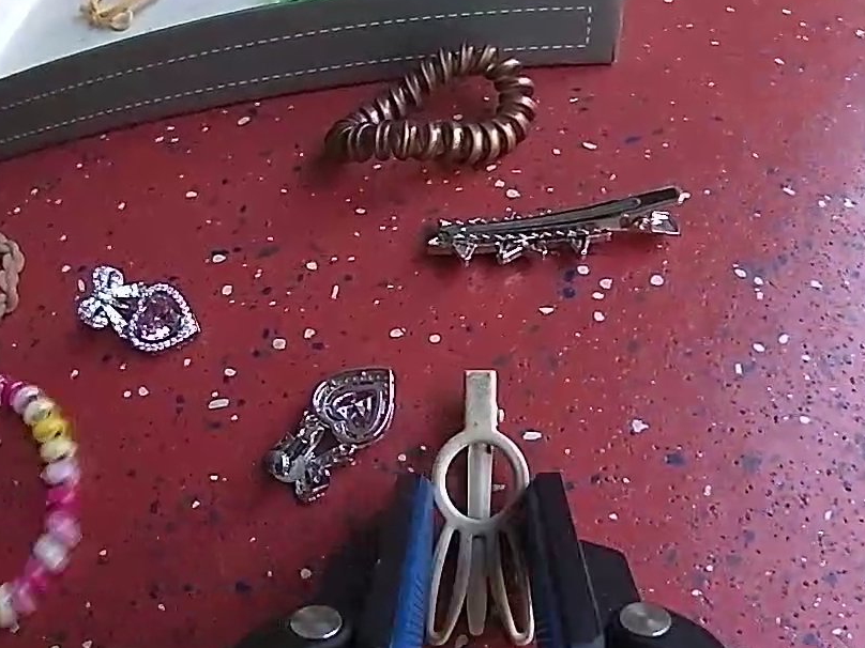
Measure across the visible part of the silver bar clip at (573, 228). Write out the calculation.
Actual size ≈ 6.4 cm
Endpoints: (427, 251), (672, 213)
Size in the image = √((672 − 427)² + (251 − 213)²) = 248 px
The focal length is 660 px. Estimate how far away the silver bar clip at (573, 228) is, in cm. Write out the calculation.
Distance = focal length × actual size / size in the image = 660 × 6.4 / 248 = 17.0 cm
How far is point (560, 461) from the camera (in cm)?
13.8
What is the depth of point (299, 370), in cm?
15.2
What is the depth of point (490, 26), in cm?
19.0
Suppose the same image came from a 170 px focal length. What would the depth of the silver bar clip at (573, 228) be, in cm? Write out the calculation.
Distance = focal length × actual size / size in the image = 170 × 6.4 / 248 = 4.4 cm
